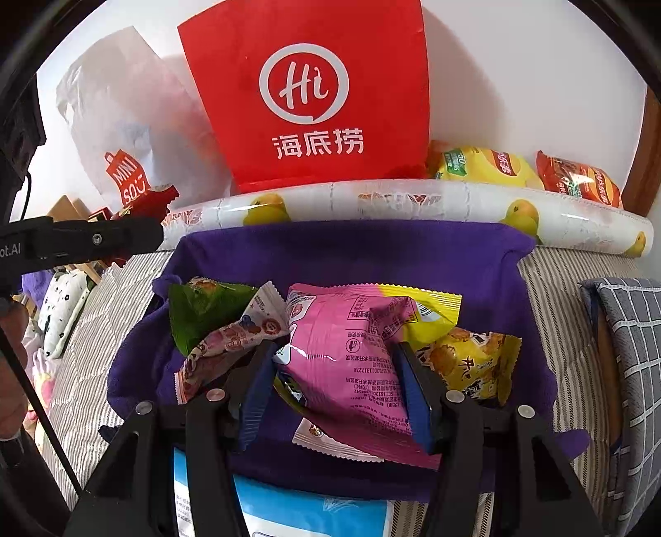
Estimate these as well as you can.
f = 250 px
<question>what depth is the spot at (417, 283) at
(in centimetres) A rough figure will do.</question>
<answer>Roughly 21cm</answer>
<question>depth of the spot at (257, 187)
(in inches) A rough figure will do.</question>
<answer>Roughly 11in</answer>
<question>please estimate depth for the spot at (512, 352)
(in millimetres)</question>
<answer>Roughly 103mm</answer>
